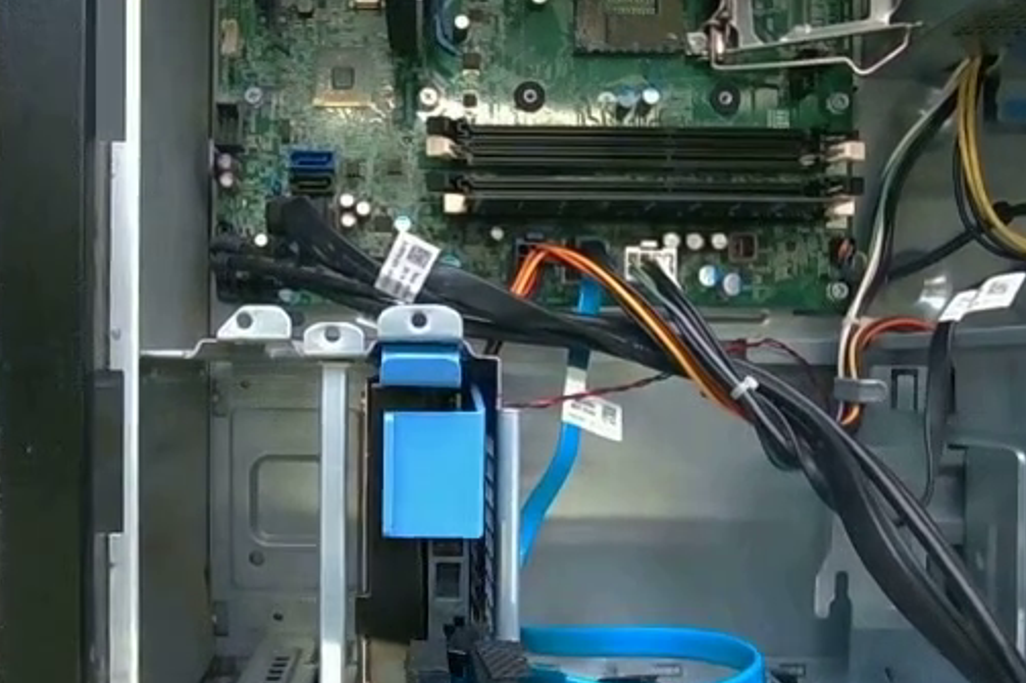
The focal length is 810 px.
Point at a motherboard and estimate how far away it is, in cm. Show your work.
Pixel: (462, 62)
Endpoints: (219, 90), (853, 90)
Span in pixels = 853 - 219 = 634 px
True span ≈ 24.3 cm
Distance = focal length · true span / span in pixels = 810 · 24.3 / 634 = 31.0 cm
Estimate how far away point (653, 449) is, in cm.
33.0
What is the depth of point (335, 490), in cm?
17.1
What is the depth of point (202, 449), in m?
0.313
